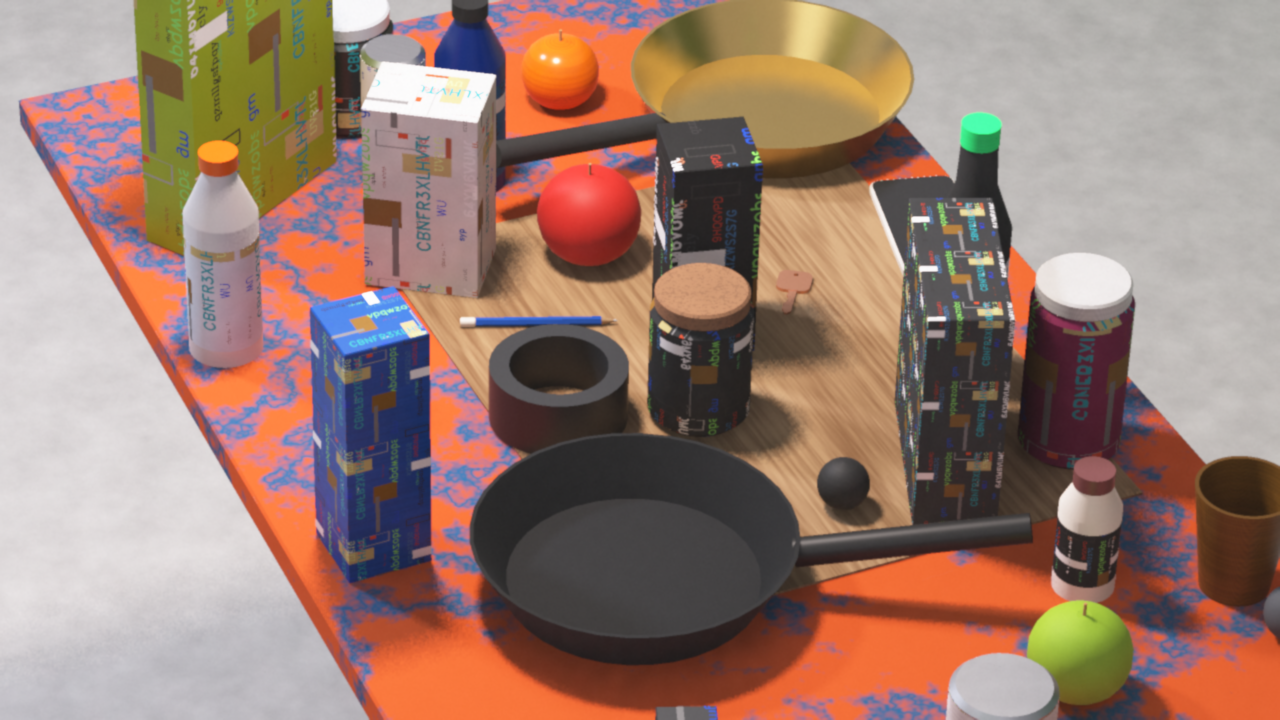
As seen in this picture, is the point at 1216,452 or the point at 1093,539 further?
the point at 1216,452

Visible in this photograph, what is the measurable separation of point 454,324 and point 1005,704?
2.310 ft

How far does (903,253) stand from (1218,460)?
17.15 inches

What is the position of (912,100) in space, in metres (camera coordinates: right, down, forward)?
(0.339, -0.323, 5.302)

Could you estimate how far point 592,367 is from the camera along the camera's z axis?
327.7cm

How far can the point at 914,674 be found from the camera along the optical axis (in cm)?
303.1

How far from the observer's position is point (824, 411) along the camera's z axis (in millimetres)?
3281

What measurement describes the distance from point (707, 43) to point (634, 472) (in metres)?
0.620

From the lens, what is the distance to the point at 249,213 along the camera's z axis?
325.0cm

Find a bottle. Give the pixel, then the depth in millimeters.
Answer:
(1088, 533), 3062 millimeters

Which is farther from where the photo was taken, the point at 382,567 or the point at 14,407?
the point at 14,407

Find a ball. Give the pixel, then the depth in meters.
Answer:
(843,483), 3.155 meters

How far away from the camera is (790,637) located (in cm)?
306.2

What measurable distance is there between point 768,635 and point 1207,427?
5.862ft

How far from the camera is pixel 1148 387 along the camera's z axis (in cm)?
482.0

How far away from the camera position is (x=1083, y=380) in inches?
124.87

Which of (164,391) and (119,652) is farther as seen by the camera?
(164,391)

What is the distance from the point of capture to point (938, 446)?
3119 millimetres

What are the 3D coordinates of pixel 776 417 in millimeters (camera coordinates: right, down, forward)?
(105, 44, 3273)
